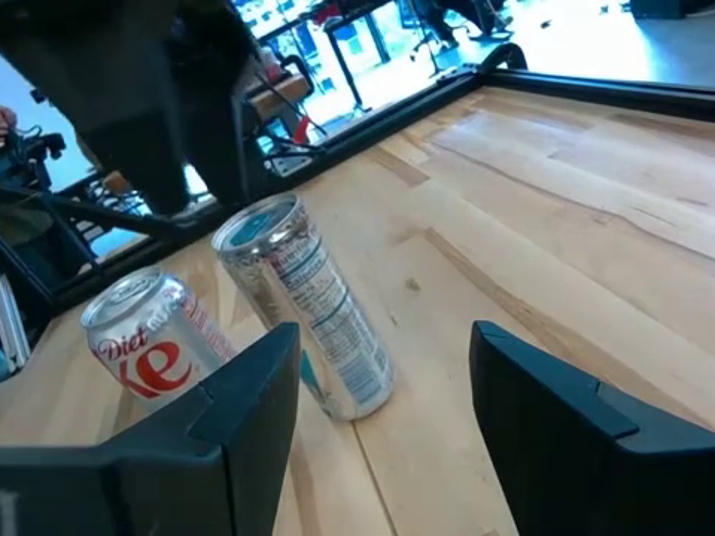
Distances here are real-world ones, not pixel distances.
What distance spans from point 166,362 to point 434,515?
0.543 ft

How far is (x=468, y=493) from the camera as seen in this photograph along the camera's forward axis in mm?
233

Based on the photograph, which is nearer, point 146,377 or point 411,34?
point 146,377

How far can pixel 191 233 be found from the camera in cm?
70.2

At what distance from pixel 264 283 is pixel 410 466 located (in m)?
0.124

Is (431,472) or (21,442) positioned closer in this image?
(431,472)

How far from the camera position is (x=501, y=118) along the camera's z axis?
59.4 cm

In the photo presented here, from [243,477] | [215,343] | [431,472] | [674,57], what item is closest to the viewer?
[243,477]

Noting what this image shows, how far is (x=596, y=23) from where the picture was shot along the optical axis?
11.151 feet

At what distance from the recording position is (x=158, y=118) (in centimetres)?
15.2

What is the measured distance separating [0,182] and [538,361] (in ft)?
2.369

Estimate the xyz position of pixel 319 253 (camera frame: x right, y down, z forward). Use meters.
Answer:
(-0.020, -0.007, 0.253)

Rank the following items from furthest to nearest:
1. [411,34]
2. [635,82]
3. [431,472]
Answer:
[411,34]
[635,82]
[431,472]

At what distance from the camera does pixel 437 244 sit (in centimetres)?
42.5

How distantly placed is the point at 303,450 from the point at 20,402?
0.913ft

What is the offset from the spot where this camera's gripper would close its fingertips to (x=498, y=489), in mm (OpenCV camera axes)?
(57, 86, 119)

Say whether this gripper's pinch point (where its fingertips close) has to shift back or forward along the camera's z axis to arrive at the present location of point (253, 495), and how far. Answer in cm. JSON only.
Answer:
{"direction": "back", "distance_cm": 3.8}

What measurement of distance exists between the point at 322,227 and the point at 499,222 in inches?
8.48

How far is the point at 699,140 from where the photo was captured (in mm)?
386

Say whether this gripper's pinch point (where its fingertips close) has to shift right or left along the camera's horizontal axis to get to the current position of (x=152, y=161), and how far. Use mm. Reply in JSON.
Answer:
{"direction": "left", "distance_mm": 76}

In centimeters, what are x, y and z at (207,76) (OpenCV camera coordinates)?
(-7.4, -9.4, 23.7)

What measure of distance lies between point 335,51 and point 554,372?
394.9cm

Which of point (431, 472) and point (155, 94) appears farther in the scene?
point (431, 472)

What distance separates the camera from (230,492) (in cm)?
6.1

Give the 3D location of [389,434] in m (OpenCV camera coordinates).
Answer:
(0.018, 0.096, 0.281)

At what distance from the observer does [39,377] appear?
17.02 inches

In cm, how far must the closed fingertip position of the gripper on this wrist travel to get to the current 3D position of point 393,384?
21.1
